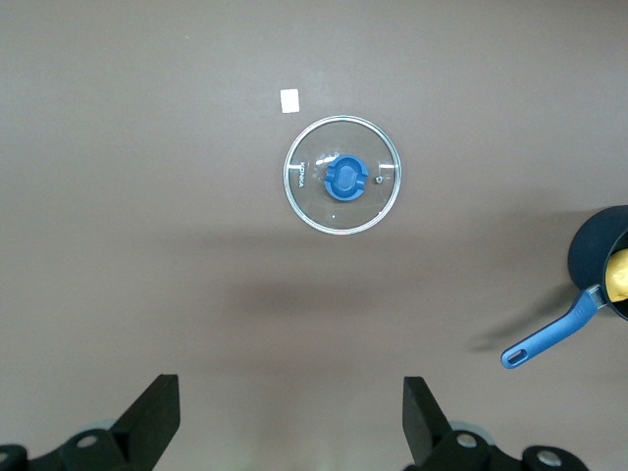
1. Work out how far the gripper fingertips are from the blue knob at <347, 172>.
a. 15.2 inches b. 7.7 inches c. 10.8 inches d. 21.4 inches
a
